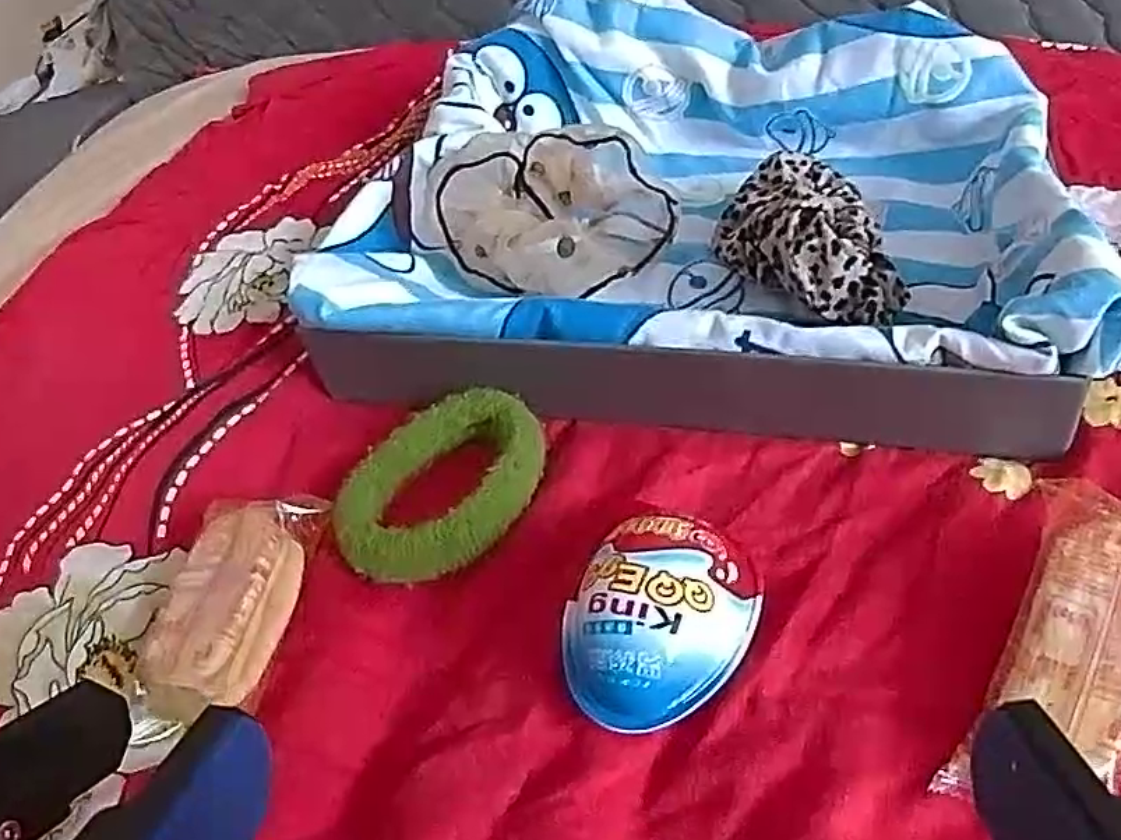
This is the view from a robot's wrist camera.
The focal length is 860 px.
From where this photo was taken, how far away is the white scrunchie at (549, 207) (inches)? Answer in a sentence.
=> In this image, the depth of the white scrunchie at (549, 207) is roughly 14.7 inches.
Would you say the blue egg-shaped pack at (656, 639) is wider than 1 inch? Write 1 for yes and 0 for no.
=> 1
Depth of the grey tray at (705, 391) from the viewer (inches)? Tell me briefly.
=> The grey tray at (705, 391) sits 11.6 inches from the camera.
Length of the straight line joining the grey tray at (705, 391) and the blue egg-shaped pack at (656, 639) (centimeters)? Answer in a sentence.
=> A straight line from the grey tray at (705, 391) to the blue egg-shaped pack at (656, 639) would be 10.8 centimeters long.
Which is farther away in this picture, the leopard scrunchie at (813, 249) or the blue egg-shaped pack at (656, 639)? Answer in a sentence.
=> Of the leopard scrunchie at (813, 249) and the blue egg-shaped pack at (656, 639), the one with the larger depth is the leopard scrunchie.
